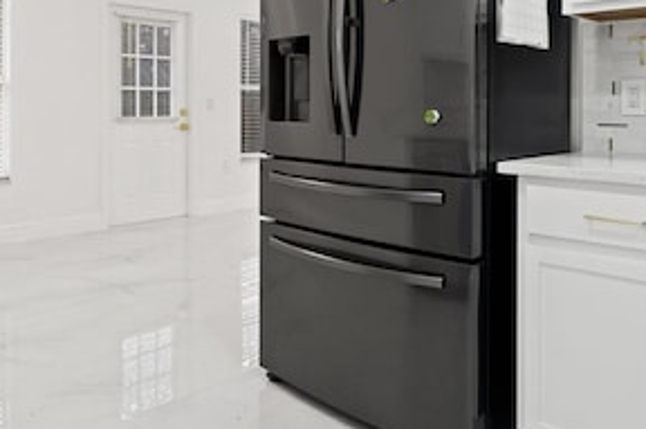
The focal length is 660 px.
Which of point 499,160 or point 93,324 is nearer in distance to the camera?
point 499,160

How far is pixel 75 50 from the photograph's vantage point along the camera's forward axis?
5.39 m

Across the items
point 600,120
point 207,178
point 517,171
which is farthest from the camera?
point 207,178

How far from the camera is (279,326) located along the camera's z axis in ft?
8.52

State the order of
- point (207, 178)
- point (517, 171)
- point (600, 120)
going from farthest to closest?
1. point (207, 178)
2. point (600, 120)
3. point (517, 171)

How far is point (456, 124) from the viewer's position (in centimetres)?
194

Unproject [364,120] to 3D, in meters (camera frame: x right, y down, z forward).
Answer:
(0.13, -0.32, 2.16)

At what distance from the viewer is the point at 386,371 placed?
2219 mm

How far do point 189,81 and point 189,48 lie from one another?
0.34m

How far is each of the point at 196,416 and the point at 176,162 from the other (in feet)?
14.0

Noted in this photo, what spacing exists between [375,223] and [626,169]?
74 centimetres

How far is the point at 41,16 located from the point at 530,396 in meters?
4.76

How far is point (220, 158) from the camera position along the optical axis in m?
6.80

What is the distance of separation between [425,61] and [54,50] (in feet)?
14.0

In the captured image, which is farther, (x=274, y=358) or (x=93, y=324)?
(x=93, y=324)

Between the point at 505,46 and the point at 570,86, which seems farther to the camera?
the point at 570,86

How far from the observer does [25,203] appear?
5.27 metres

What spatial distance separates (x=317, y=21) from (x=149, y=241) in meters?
3.50

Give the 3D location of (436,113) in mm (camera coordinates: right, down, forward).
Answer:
(335, -311, 1980)

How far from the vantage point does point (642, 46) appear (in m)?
2.25

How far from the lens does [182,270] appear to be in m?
4.46

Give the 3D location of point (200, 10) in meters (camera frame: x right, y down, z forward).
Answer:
(-1.24, -2.07, 6.35)

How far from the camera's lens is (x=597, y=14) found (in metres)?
2.16
